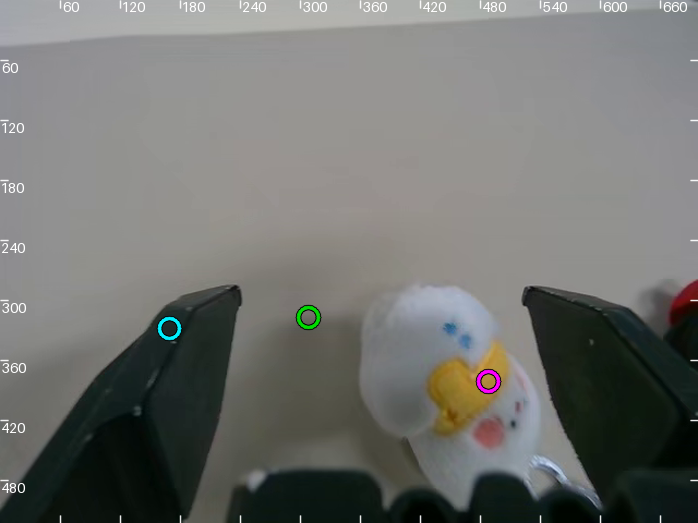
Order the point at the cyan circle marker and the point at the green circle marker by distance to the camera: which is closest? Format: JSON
{"estimate": "point at the cyan circle marker"}

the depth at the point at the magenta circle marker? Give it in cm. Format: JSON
{"estimate_cm": 12.9}

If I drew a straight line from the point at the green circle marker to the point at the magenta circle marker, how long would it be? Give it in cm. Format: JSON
{"estimate_cm": 6.6}

